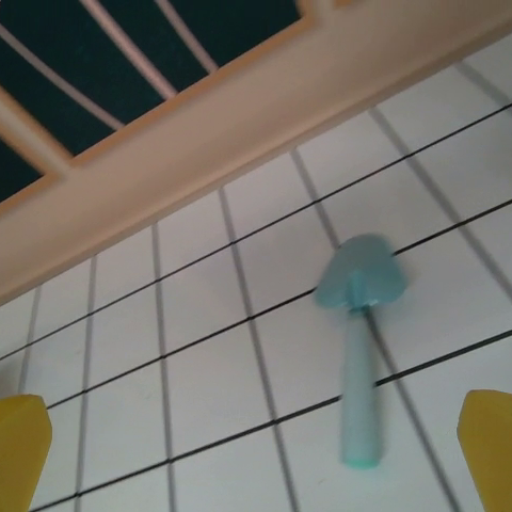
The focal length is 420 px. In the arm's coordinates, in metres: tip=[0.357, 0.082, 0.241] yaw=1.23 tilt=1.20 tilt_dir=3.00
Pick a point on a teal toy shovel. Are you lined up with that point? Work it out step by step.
Teal toy shovel: pixel (362, 341)
Where the gripper would land if lowered vertically: below the image
Offset right in the image ≈ -0.011 m
Offset up in the image ≈ 0.118 m
Image right, in the arm's axes = (cos(yaw), sin(yaw)) = (cos(1.23), sin(1.23)) = (0.334, 0.942)
Image up, in the arm's axes = (-sin(yaw), cos(yaw)) = (-0.942, 0.334)
Move = offset right × image right + offset up × image up = -0.011 × (0.334, 0.942) + 0.118 × (-0.942, 0.334) = (-0.115, 0.029) m
New position = tip + move = (0.357, 0.082) + (-0.115, 0.029) = (0.242, 0.111) m
Length of the move = √((-0.115)² + 0.029²) = 0.119 m
Lined up (within 0.02 m)? 0.119 ≥ 0.02, so no
